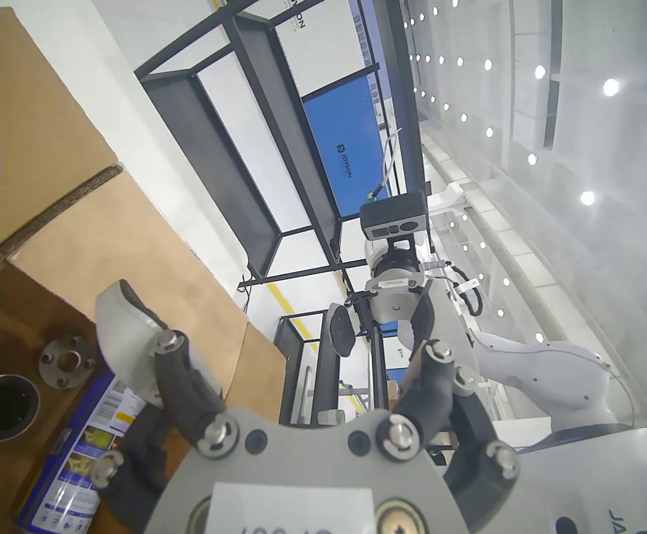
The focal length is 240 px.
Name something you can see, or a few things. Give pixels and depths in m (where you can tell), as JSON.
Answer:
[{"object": "can", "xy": [76, 445], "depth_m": 0.207}, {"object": "cylinder", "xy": [15, 405]}, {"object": "flange", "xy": [65, 361], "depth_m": 0.239}]

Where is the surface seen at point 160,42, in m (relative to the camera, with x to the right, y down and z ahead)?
(-0.866, -1.330, 1.293)

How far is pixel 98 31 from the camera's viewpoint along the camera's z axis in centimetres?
34.6

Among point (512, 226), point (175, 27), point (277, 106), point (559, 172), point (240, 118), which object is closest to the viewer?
point (277, 106)

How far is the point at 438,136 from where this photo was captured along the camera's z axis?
17.428ft

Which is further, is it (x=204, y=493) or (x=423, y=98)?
(x=423, y=98)

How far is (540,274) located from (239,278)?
6240 mm

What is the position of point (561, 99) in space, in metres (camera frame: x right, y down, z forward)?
(4.169, -2.835, 3.544)

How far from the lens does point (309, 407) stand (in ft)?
6.422

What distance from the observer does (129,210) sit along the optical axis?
202 mm

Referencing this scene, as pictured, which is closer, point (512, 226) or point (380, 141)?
point (380, 141)

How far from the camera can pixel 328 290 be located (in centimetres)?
318.3

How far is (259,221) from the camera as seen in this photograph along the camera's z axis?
1.158 m

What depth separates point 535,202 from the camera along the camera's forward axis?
15.505ft

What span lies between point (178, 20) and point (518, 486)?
2555 mm

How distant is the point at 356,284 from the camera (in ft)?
12.756

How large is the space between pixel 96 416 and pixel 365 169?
2990 mm

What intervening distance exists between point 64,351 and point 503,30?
6.401m
